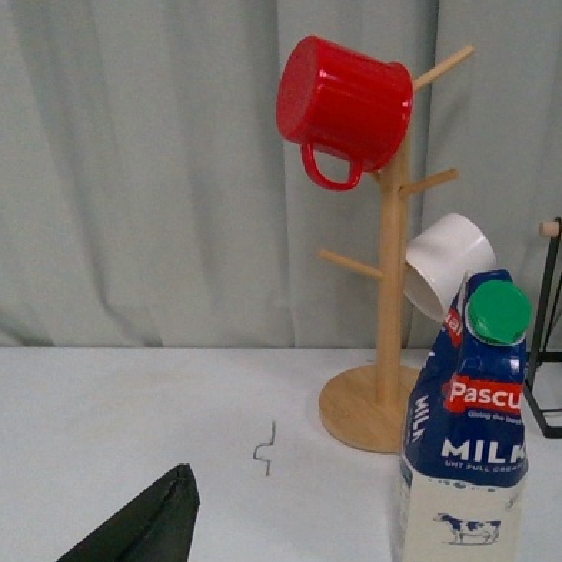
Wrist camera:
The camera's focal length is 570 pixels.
Estimate the left/right move needed to align the gripper with the wooden stand seen at (362, 401). [millimeters] A rough figure will do. Answer in JSON. Positive means left. -> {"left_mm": 13}
How far away does the cup seen at (343, 106) sit from the point where this was shot, in millimeters? A rough figure will do. Answer in JSON. -> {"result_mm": 352}
I need to center on the cup seen at (343, 106). Shift left or right? Answer in JSON. -> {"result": "left"}
